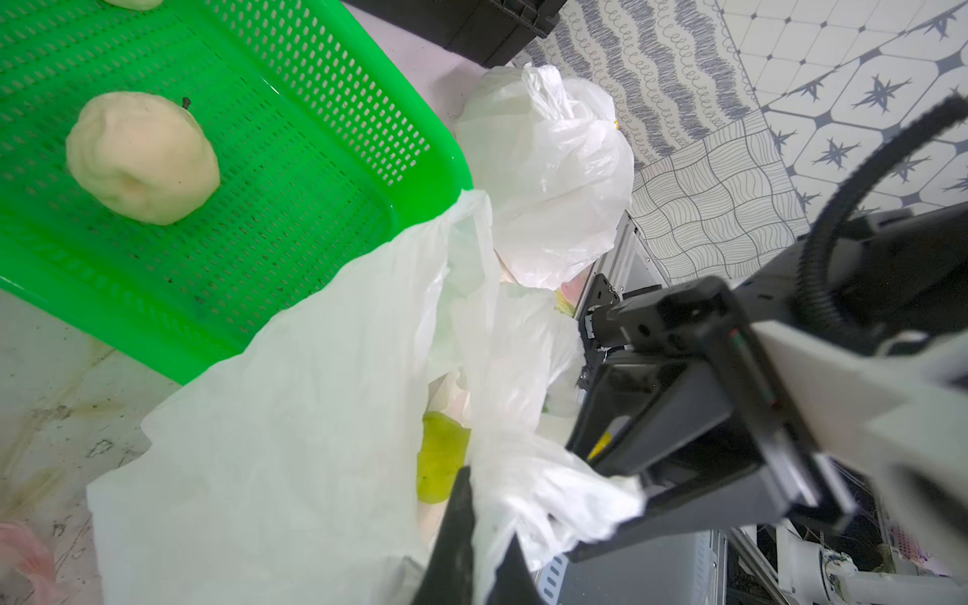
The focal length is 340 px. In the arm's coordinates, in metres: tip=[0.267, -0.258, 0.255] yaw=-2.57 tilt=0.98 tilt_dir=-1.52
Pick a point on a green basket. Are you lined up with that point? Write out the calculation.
Green basket: at (341, 160)
Where the gripper would land, going straight down: (300, 444)
Error right in the picture ≈ -0.005 m (measured in the arm's xy plane; from this camera angle, the point appears right of the landing spot)
Error up in the picture ≈ 0.249 m
Picture right, in the arm's axes = (cos(yaw), sin(yaw)) = (cos(-2.57), sin(-2.57)) = (-0.841, -0.541)
Picture up, in the arm's axes = (-sin(yaw), cos(yaw)) = (0.541, -0.841)
Move = error right × picture right + error up × picture up = -0.005 × (-0.841, -0.541) + 0.249 × (0.541, -0.841) = (0.139, -0.207) m
Target = tip + move = (0.267, -0.258) + (0.139, -0.207) = (0.406, -0.465) m
Length of the move = √(0.139² + (-0.207)²) = 0.249 m
Lined up (within 0.02 m)? 0.249 ≥ 0.02, so no
